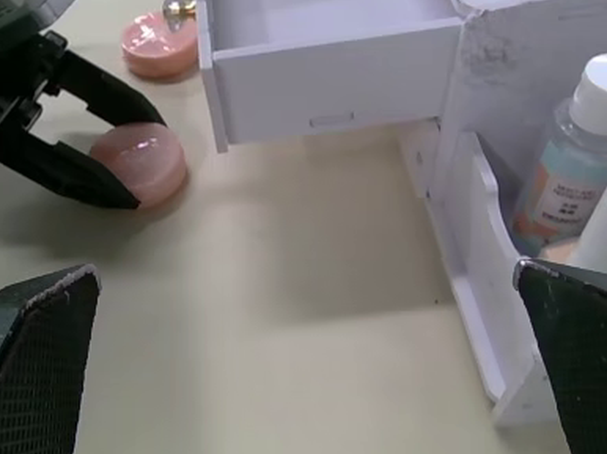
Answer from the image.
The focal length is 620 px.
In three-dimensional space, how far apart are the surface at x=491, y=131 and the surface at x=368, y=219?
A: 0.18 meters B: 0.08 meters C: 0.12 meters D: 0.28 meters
B
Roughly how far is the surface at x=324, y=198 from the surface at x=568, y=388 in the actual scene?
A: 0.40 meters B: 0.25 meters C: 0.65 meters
B
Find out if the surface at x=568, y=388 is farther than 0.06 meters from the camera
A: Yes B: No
A
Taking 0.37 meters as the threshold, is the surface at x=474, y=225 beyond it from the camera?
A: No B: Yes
A
